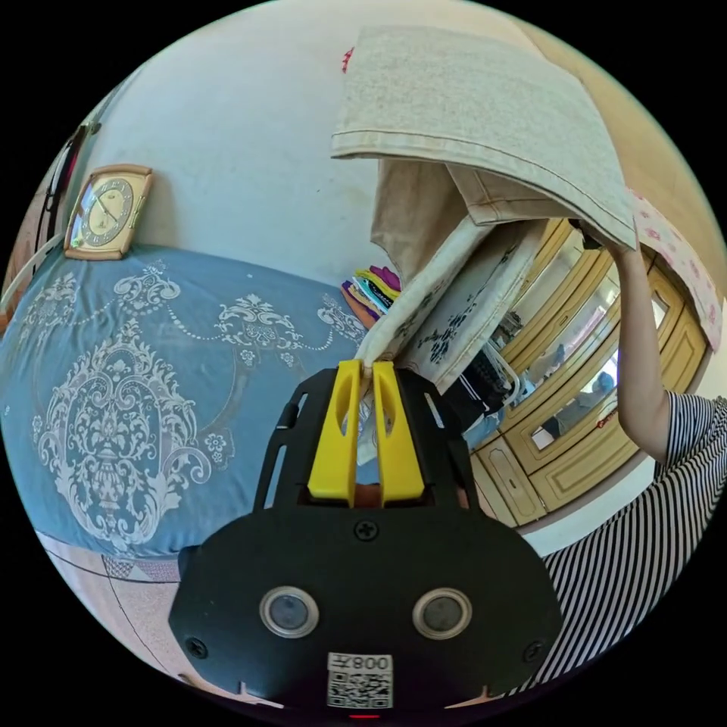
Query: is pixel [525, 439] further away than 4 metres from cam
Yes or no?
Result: no
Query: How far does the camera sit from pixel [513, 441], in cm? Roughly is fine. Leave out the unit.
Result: 158
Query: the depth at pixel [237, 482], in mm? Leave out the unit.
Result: 339
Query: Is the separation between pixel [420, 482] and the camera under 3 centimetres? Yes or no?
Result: no
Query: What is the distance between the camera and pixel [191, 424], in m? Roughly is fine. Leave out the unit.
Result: 0.36
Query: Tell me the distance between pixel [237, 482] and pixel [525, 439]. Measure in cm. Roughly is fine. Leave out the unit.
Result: 204
